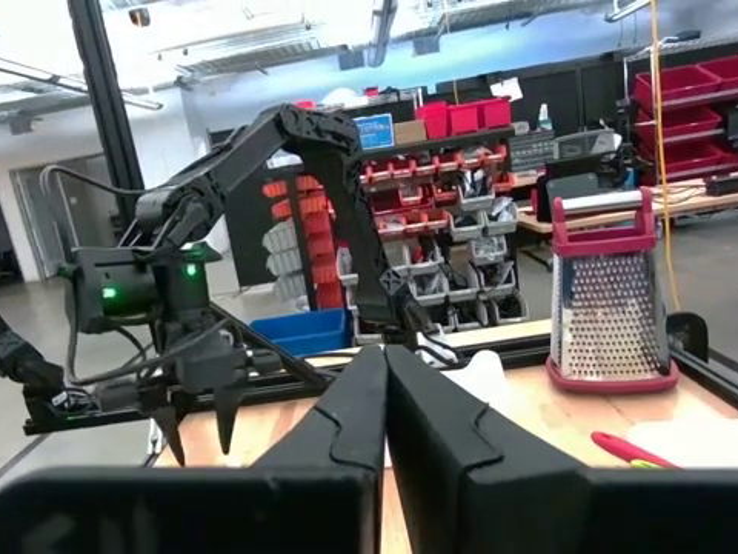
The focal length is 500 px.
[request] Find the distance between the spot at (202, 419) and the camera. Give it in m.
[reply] 0.762 metres.
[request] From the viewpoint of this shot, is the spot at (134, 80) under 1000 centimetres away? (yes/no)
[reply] Yes.
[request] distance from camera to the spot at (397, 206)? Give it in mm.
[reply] 2347 millimetres.
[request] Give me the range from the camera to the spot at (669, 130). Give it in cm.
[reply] 410.5 centimetres.
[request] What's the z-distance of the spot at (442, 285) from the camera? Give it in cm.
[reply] 239.1 centimetres.
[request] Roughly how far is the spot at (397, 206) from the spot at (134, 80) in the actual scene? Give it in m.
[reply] 3.751 metres.
